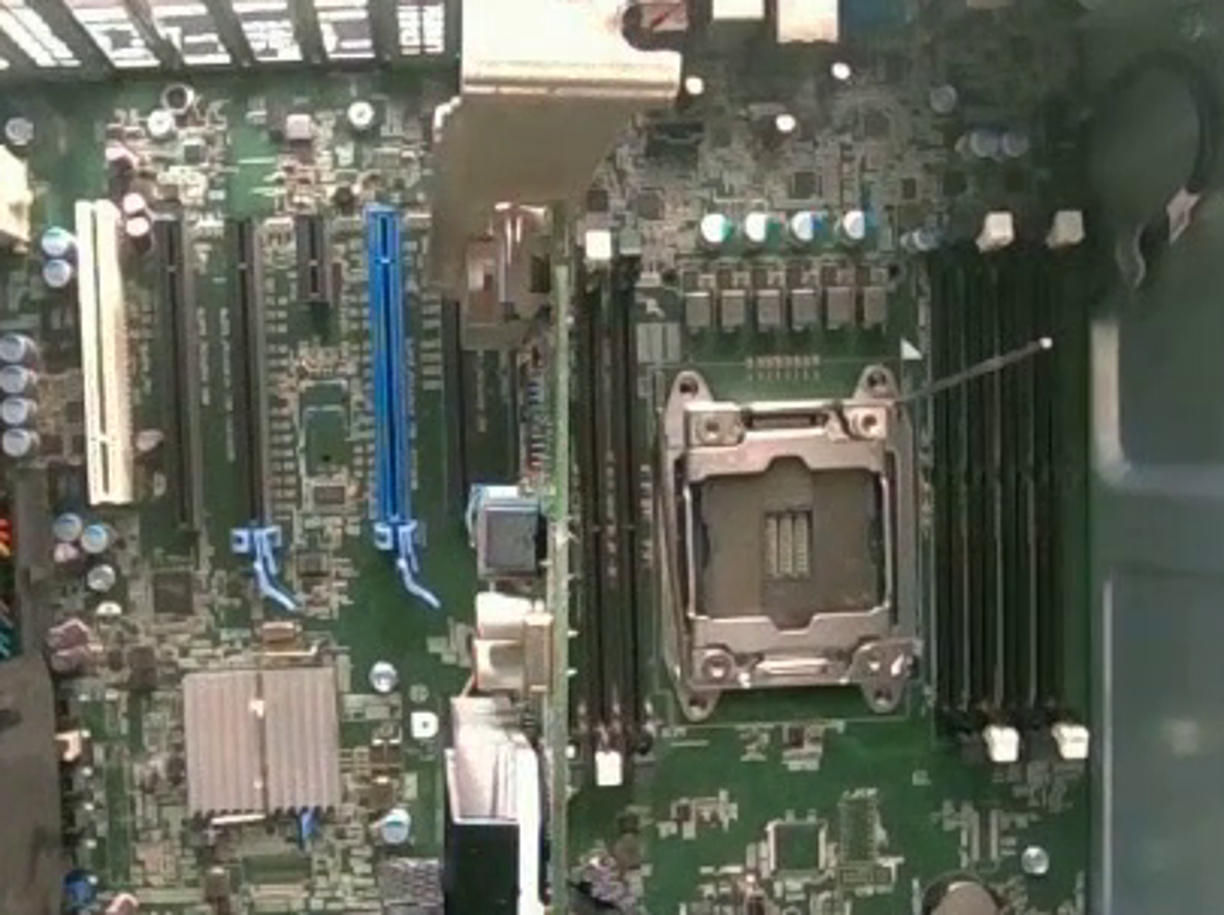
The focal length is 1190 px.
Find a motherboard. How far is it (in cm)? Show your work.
Position in the image: (805, 430)
Opposite edges: (49, 523), (1084, 478)
Apparent span = √((1084 - 49)² + (523 - 478)²) = 1036 px
Physical span ≈ 30.6 cm
Depth = focal length × physical span / apparent span = 1190 × 30.6 / 1036 = 35.1 cm
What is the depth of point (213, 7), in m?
0.300
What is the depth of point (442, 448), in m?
0.349
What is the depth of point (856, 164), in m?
0.348
